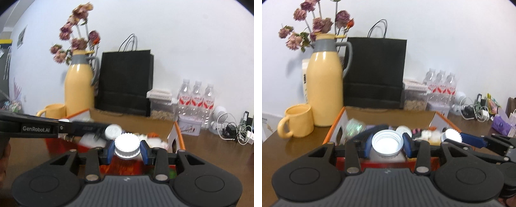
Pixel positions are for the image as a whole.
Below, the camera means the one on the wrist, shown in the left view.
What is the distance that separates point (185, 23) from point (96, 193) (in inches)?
28.30

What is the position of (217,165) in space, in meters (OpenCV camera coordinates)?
(0.256, 0.144, 0.241)

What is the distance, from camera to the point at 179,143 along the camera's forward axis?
0.818ft

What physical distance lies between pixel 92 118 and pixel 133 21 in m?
0.577

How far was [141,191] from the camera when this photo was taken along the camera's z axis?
0.152 ft

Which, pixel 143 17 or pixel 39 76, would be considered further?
pixel 39 76

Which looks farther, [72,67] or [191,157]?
[72,67]

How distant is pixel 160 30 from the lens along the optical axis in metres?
0.488

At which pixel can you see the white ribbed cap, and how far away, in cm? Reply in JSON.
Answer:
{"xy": [127, 147], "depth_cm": 12.5}

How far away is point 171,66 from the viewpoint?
0.527m

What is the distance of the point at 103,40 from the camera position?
60.5 centimetres

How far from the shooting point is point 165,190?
1.80 inches

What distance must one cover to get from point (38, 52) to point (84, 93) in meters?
1.035

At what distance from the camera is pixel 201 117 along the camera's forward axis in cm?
48.4

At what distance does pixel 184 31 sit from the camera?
0.447 meters

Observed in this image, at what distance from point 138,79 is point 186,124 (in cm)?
27.7

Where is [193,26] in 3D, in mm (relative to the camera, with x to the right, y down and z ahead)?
(350, -469, 417)
